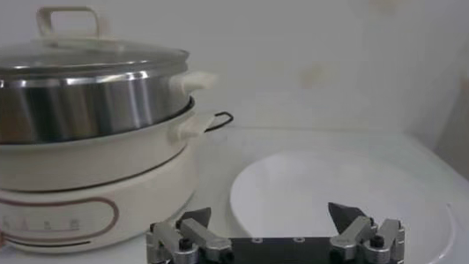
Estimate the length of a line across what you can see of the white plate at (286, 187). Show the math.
True size ≈ 30.5 cm
Edge pixels: (237, 178), (454, 232)
Size in pixels = sqrt((454 - 237)^2 + (232 - 178)^2) = 224 px
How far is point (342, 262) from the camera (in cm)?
14.4
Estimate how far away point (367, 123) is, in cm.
77.2
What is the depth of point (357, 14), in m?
0.676
